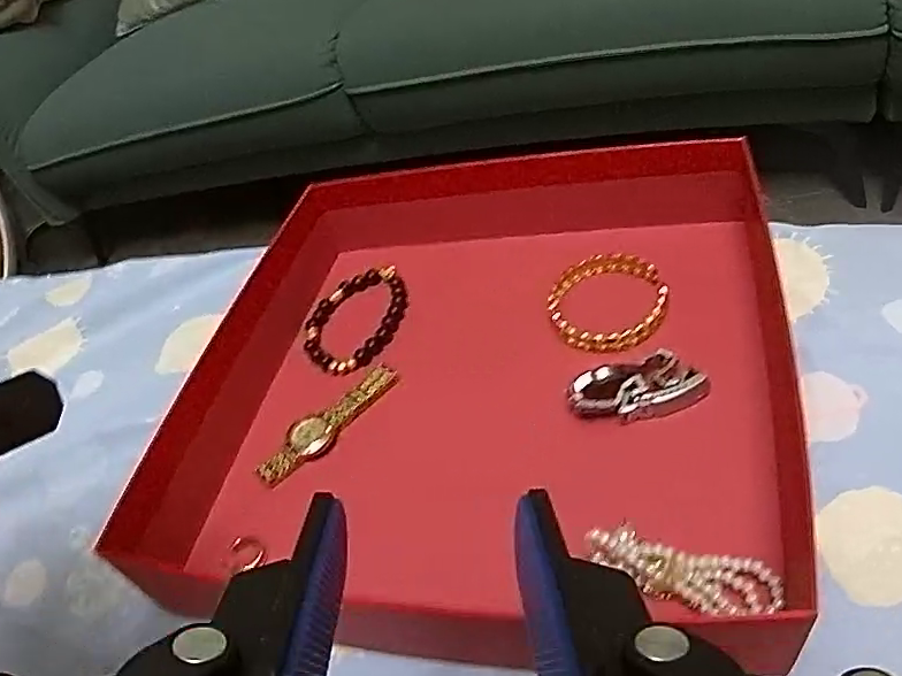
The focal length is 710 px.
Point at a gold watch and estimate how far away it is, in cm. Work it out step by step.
Pixel: (312, 432)
Edges: (265, 482), (382, 366)
Size in pixels = sqrt((382 - 265)**2 + (482 - 366)**2) = 165 px
Actual size ~ 7.7 cm
Depth = focal length * actual size / size in pixels = 710 * 7.7 / 165 = 33.1 cm
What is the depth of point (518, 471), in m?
0.27
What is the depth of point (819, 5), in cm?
65.7
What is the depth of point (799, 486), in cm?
18.5
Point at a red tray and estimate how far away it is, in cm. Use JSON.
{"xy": [472, 428], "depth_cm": 29.5}
